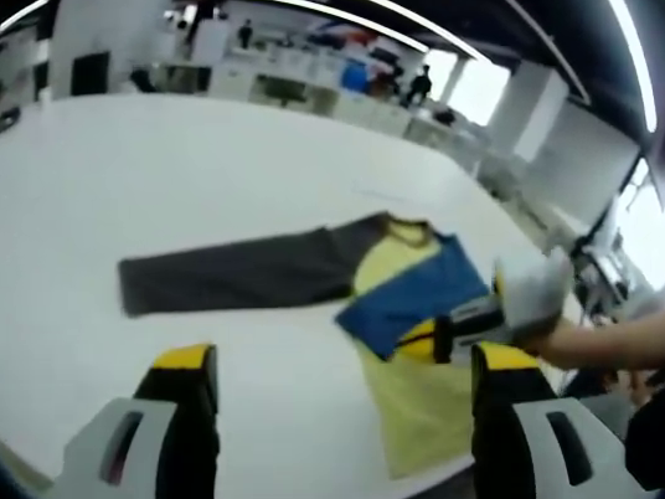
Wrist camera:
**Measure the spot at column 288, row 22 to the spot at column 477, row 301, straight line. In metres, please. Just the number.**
7.045

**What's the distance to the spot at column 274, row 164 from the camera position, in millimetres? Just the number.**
580

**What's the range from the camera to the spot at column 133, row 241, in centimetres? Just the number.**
29.8

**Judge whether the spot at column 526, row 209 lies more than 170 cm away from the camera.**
Yes.

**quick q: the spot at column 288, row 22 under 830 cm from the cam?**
Yes.

